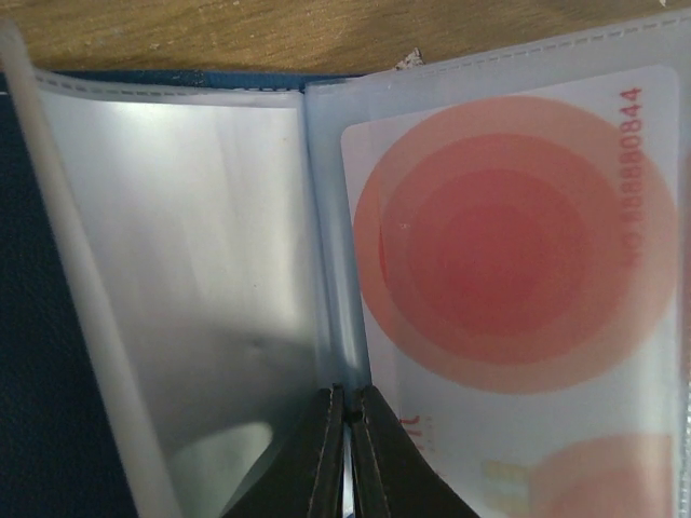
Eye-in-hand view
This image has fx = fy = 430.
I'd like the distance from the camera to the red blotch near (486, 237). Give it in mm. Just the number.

89

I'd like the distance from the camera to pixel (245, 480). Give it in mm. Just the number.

92

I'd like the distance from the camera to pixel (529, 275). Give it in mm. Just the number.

90

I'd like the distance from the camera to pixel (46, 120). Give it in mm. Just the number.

71

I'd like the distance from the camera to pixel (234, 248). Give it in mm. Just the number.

86

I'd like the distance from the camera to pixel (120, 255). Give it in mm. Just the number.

77

